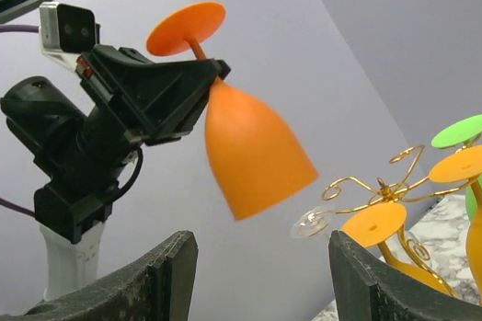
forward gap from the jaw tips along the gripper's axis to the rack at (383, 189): 21.8 centimeters
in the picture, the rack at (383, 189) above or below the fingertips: above
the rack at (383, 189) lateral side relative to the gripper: right
